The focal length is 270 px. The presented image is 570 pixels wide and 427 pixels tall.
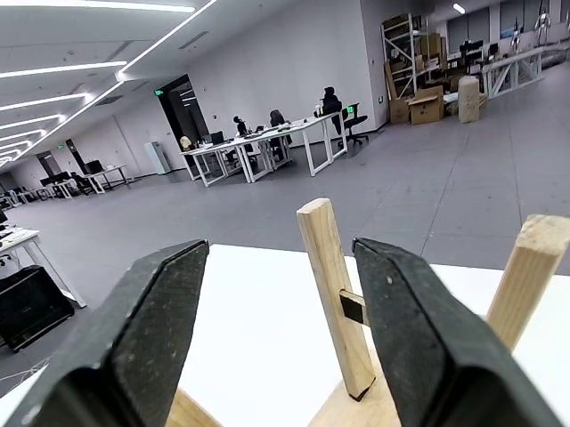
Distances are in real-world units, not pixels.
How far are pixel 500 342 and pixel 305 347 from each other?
1.258 feet

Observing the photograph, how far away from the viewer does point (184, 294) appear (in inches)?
3.17

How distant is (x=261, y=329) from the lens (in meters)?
0.46

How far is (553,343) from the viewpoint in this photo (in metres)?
0.32

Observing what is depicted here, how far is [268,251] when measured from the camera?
0.71 m

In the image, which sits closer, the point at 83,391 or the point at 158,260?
the point at 83,391

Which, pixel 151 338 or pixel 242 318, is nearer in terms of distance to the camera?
pixel 151 338

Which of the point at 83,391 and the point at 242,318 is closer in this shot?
the point at 83,391

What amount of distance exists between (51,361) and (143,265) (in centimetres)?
2.7

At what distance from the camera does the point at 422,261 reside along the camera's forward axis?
2.77 inches

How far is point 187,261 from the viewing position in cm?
8.4

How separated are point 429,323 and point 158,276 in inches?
2.46

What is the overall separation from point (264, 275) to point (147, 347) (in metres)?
0.56

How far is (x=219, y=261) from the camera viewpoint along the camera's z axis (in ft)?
2.42

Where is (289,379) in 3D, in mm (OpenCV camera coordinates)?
(8, 200, 362)

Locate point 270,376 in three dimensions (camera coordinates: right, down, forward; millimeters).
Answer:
(-17, 203, 374)

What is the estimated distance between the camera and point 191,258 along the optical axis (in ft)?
0.28

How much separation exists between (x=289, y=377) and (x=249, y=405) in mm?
60

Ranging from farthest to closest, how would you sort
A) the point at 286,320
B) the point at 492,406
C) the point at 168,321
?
the point at 286,320
the point at 168,321
the point at 492,406

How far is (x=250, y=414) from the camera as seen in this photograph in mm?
335

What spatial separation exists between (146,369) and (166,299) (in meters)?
0.02

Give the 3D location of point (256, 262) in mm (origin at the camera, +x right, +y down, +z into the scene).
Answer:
(-65, 83, 678)

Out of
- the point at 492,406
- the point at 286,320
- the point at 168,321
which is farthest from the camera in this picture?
the point at 286,320
